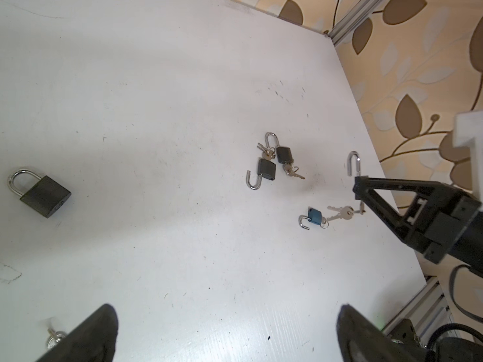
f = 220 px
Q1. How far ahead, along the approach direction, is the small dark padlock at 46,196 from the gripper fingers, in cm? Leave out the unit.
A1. 13.9

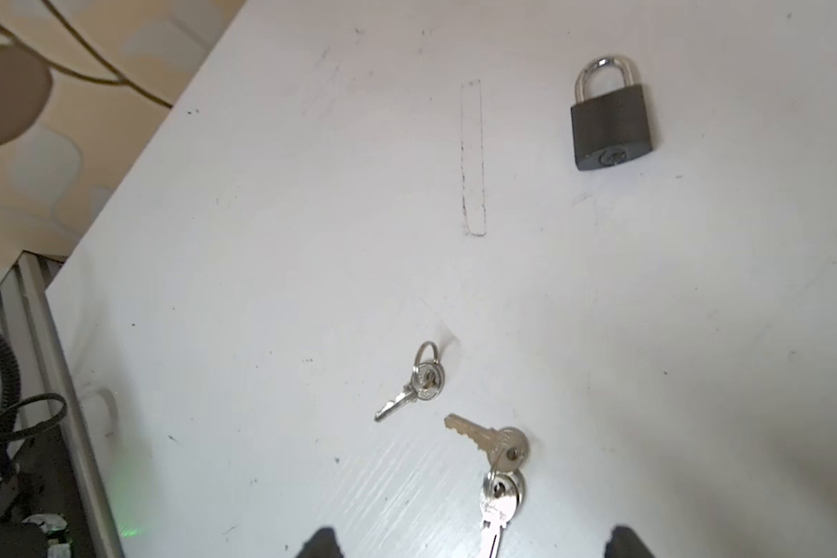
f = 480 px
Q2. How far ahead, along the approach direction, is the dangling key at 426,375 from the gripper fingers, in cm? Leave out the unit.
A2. 11.6

